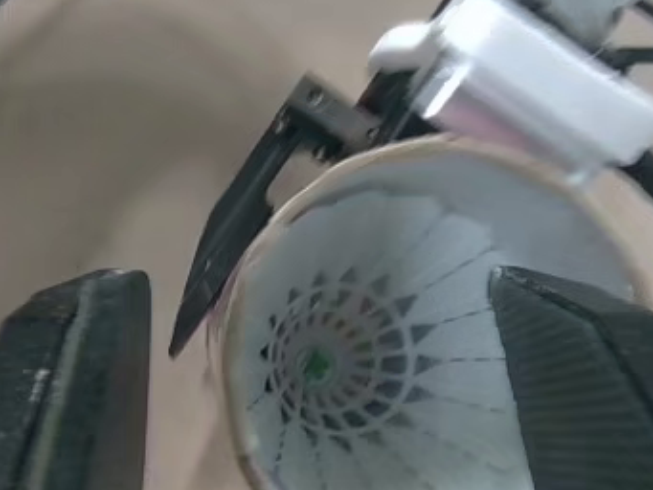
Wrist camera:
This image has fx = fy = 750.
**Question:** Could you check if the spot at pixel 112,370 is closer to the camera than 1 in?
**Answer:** nope

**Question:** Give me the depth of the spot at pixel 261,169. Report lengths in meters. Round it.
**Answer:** 0.20 m

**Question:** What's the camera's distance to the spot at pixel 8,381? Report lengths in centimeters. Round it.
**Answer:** 6 cm

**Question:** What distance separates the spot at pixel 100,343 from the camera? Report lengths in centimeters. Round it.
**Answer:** 7 cm

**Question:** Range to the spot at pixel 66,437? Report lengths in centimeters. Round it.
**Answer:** 6 cm

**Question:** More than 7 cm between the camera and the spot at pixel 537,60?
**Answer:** yep

